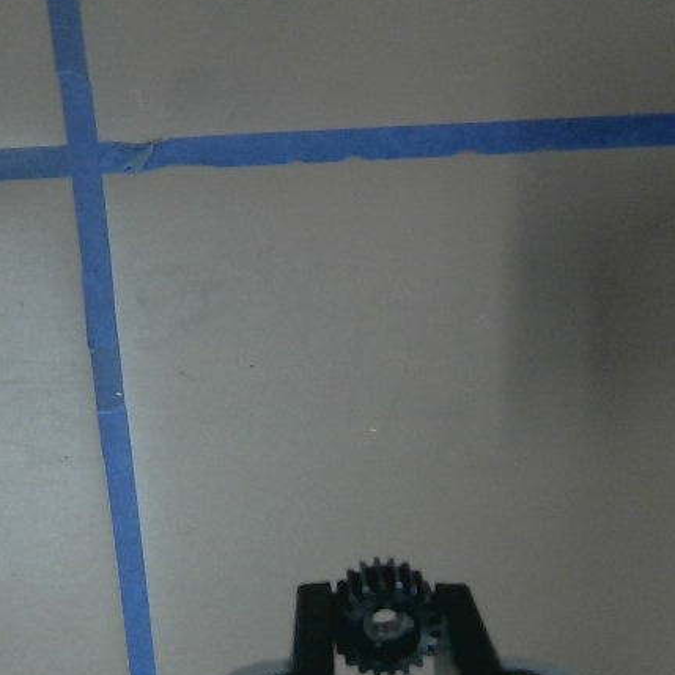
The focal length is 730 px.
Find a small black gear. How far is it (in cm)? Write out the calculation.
Location: (386, 619)
Opposite edges: (337, 619), (437, 615)
Size in pixels = √((437 - 337)² + (619 - 615)²) = 100 px
Real size ≈ 1.9 cm
Distance from the camera = focal length × real size / size in pixels = 730 × 1.9 / 100 = 13.9 cm
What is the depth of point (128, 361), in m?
0.253
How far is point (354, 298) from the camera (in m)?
0.246
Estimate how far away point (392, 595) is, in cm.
14.0
